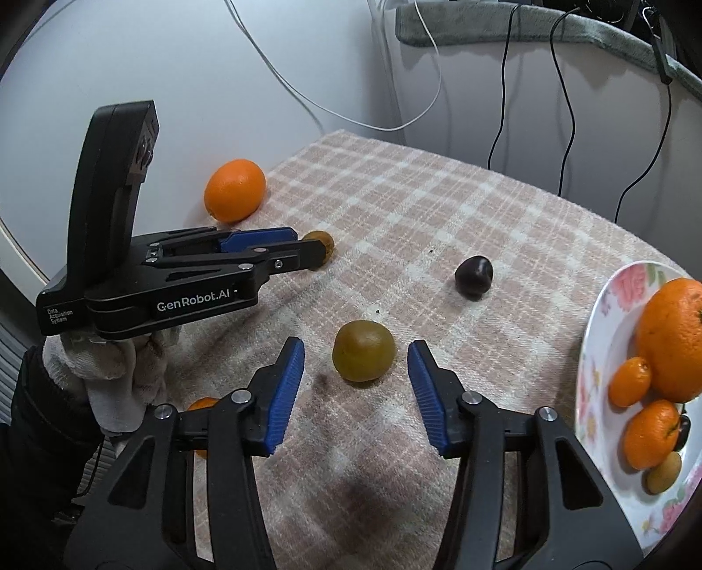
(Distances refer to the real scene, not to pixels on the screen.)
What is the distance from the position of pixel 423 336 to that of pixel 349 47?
439 mm

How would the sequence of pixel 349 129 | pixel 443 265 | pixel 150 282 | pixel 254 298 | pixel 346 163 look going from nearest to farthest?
pixel 150 282 → pixel 254 298 → pixel 443 265 → pixel 346 163 → pixel 349 129

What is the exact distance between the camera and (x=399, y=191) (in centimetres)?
23.8

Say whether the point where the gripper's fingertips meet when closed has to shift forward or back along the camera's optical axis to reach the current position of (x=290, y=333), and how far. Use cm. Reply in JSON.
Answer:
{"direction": "forward", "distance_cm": 4.2}

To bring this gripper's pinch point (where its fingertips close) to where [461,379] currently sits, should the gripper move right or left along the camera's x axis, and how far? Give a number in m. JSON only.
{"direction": "right", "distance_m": 0.056}

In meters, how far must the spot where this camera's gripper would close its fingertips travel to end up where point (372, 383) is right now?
0.025

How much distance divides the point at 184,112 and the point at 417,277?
308mm

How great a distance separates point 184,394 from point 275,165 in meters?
0.306

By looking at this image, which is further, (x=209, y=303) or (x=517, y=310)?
(x=517, y=310)

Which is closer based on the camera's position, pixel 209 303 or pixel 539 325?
pixel 209 303

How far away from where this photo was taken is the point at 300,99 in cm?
32.1

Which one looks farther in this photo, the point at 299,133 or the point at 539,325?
the point at 299,133

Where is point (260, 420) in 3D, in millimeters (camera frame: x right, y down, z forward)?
(-27, 41, 67)

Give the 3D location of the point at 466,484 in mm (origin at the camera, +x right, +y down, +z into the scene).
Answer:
(26, 48, 45)

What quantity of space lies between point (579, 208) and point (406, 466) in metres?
0.247

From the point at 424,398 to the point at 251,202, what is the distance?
254mm

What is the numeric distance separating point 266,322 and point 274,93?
0.302 metres

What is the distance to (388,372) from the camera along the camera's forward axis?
0.141m

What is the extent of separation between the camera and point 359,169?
0.280 m

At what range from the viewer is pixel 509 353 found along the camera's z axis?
128mm

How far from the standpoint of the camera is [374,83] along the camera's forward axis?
390mm

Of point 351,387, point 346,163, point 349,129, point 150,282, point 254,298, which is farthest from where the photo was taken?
point 349,129

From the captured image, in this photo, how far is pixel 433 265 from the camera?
179mm

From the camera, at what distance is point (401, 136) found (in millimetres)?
492

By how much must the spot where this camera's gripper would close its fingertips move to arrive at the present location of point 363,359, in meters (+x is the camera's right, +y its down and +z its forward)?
(0.004, 0.003, -0.002)

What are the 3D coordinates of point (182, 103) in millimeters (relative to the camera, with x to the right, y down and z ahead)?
(-196, -200, 215)

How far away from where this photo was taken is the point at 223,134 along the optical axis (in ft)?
0.899
